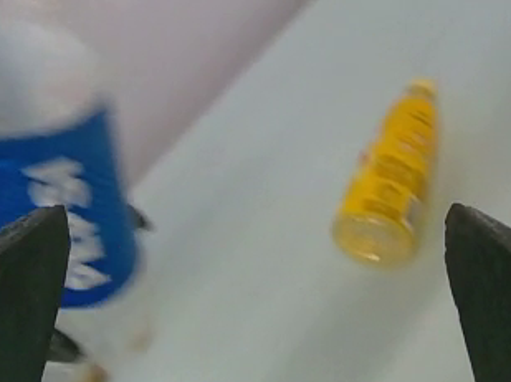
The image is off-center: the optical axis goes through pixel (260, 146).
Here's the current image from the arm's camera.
<question>Using the camera axes x right, y down, z forward, what are the x, y, z coordinates of the bottle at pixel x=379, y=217 in mm?</question>
<answer>(97, 58, 528)</answer>
